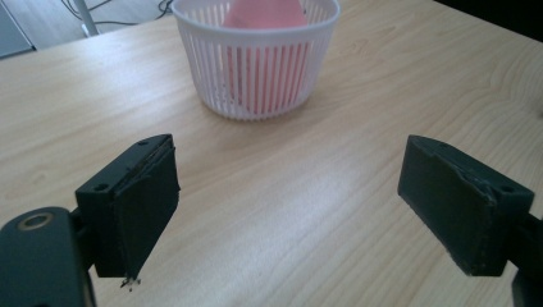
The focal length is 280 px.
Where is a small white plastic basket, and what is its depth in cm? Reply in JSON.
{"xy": [255, 67], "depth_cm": 22.1}
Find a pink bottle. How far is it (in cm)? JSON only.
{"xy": [254, 14], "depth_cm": 21.2}
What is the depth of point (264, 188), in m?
0.228
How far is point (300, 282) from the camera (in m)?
0.183
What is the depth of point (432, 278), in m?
0.189
